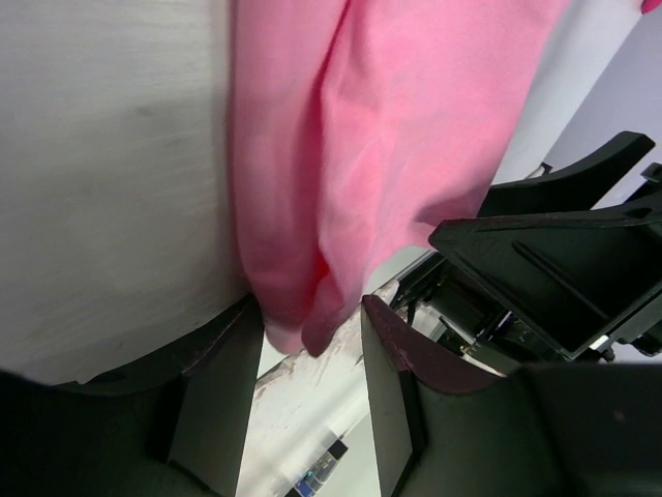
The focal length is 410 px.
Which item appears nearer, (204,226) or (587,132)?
(204,226)

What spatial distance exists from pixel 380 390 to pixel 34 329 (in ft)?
0.265

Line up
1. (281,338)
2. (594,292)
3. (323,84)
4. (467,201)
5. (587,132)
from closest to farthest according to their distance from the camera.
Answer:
(323,84)
(281,338)
(594,292)
(467,201)
(587,132)

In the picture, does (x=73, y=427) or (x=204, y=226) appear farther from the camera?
(x=204, y=226)

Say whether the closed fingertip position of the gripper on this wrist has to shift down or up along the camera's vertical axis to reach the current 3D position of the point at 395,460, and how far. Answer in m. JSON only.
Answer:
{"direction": "down", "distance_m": 0.027}

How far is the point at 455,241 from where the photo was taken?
7.31 inches

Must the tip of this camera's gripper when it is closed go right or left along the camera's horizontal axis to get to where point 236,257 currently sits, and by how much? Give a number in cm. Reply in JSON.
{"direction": "left", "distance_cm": 2.2}

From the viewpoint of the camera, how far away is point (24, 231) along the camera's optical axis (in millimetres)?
69

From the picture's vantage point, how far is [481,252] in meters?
0.185

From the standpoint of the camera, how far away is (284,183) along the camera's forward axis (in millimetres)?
104

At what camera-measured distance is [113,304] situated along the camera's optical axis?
0.096m

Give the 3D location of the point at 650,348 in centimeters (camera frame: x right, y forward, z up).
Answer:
(16.8, 20.8, -4.8)

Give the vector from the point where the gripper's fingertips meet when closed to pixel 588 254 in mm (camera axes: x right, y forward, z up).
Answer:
(117, 22, 17)

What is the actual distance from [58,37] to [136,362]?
6.0 centimetres

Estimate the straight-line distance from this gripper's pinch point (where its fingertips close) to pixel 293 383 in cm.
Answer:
13.0

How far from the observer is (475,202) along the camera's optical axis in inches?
7.98

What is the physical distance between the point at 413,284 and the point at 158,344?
0.789ft

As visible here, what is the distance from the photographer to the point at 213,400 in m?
0.090

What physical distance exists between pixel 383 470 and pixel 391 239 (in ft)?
0.345

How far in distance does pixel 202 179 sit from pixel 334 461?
2.466 feet

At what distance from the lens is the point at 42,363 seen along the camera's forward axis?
90 millimetres

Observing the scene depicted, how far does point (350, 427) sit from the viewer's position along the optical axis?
30.74 inches

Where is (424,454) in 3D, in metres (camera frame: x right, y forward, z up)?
(0.016, 0.065, -0.032)

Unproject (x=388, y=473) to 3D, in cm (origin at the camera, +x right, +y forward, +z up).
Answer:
(1.5, 9.6, -5.2)

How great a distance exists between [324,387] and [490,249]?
211 millimetres

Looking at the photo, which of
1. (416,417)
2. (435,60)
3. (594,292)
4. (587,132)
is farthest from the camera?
(587,132)

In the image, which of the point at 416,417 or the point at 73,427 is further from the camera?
the point at 416,417
